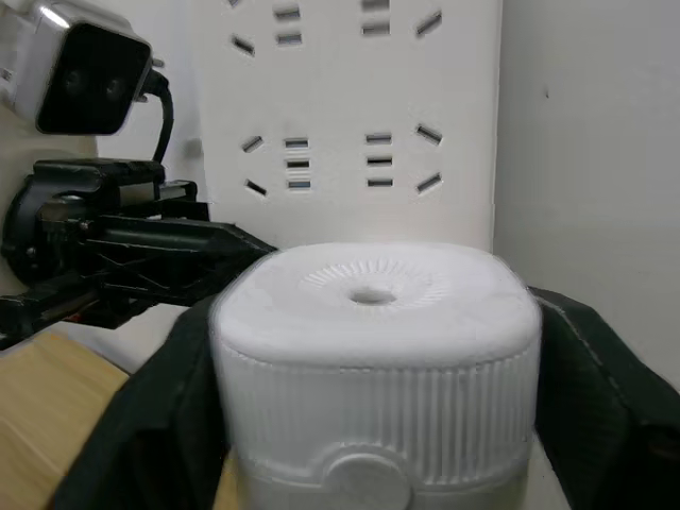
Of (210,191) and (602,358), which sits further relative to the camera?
(210,191)

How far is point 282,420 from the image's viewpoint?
0.063m

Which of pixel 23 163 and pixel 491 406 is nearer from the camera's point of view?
pixel 491 406

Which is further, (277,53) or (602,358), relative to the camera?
(277,53)

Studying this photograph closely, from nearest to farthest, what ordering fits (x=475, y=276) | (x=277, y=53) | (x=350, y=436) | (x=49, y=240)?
(x=350, y=436), (x=475, y=276), (x=277, y=53), (x=49, y=240)

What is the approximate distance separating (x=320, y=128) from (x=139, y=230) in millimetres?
63

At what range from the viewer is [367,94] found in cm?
10.2

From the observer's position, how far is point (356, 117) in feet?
0.342

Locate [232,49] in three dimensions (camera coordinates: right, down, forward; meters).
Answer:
(-0.028, -0.053, 0.104)

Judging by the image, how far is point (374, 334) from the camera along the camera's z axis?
2.41 inches

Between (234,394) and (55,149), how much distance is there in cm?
13.1

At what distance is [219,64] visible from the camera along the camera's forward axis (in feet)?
0.349

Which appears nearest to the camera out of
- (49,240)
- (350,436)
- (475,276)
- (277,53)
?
(350,436)

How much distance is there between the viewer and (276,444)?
65mm

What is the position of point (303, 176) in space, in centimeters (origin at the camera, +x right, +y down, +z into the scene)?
(-1.0, -2.2, 11.2)

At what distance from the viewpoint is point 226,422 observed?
0.070 m

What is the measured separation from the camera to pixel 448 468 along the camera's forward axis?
6.2 cm

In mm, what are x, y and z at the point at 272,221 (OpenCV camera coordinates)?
(-20, -10, 119)

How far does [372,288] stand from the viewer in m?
0.086

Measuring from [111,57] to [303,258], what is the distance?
10.2cm

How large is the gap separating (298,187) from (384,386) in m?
0.069

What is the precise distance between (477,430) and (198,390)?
0.043 metres

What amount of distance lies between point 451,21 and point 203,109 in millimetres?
67
